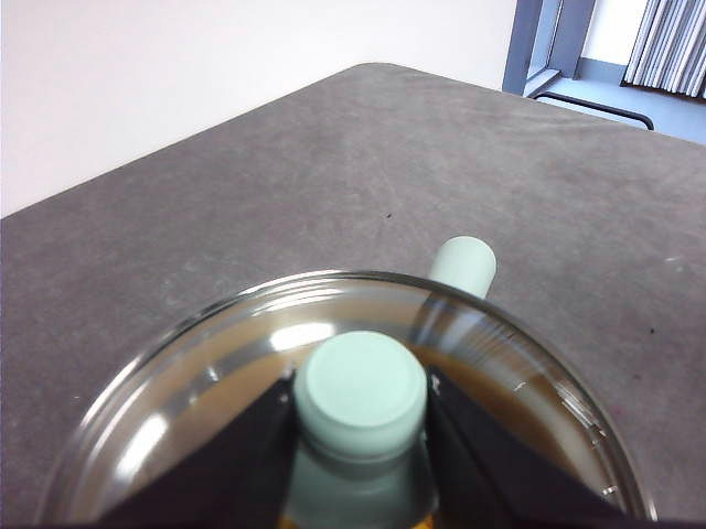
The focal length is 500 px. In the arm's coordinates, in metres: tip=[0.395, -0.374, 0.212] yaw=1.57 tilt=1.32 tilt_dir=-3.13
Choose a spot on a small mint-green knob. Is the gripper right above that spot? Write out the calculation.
Small mint-green knob: at (361, 385)
Going straight down, the gripper lands at: (365, 385)
Offset right in the image ≈ 0.000 m
Offset up in the image ≈ -0.013 m
Image right, in the arm's axes = (cos(yaw), sin(yaw)) = (cos(1.57), sin(1.57)) = (0.001, 1.000)
Image up, in the arm's axes = (-sin(yaw), cos(yaw)) = (-1.000, 0.001)
Move = offset right × image right + offset up × image up = 0.000 × (0.001, 1.000) + (-0.013) × (-1.000, 0.001) = (0.013, 0.000) m
Target = tip + move = (0.395, -0.374) + (0.013, 0.000) = (0.408, -0.374) m
Distance to move = √(0.013² + 0.000²) = 0.013 m
Lined up (within 0.02 m)? 0.013 < 0.02, so yes
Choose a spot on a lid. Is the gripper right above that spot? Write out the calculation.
Lid: at (182, 390)
Going straight down, the gripper lands at: (365, 385)
Offset right in the image ≈ -0.061 m
Offset up in the image ≈ 0.028 m
Image right, in the arm's axes = (cos(yaw), sin(yaw)) = (cos(1.57), sin(1.57)) = (0.001, 1.000)
Image up, in the arm's axes = (-sin(yaw), cos(yaw)) = (-1.000, 0.001)
Move = offset right × image right + offset up × image up = -0.061 × (0.001, 1.000) + 0.028 × (-1.000, 0.001) = (-0.028, -0.061) m
Target = tip + move = (0.395, -0.374) + (-0.028, -0.061) = (0.367, -0.435) m
Distance to move = √((-0.028)² + (-0.061)²) = 0.067 m
Lined up (within 0.02 m)? 0.067 ≥ 0.02, so no
